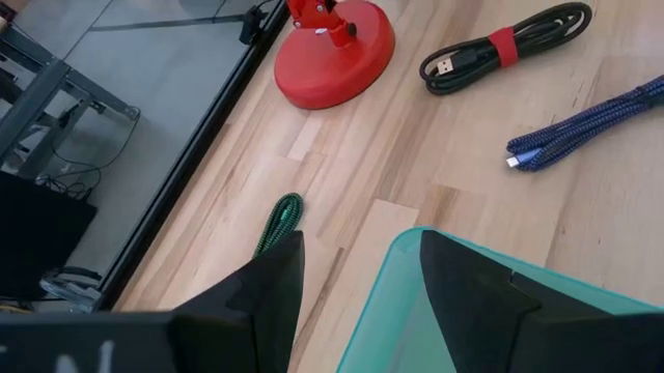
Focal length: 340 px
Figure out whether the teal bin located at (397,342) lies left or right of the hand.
right
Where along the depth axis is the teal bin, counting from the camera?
0.236 m
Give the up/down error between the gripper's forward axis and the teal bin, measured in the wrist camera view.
0.126 m down
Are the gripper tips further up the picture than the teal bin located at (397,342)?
yes
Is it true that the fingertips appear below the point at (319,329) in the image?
no
